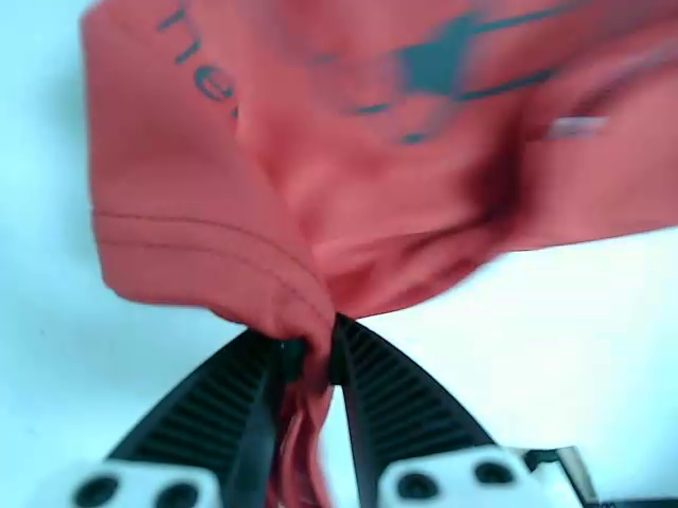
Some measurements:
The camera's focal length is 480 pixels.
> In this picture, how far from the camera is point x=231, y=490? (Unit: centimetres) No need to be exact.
8
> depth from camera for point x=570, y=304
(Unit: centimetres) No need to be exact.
22
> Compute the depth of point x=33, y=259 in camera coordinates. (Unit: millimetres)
191
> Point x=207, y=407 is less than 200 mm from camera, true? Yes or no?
Yes.
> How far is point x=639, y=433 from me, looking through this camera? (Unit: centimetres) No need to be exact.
26
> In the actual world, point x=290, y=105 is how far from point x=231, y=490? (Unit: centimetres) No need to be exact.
13
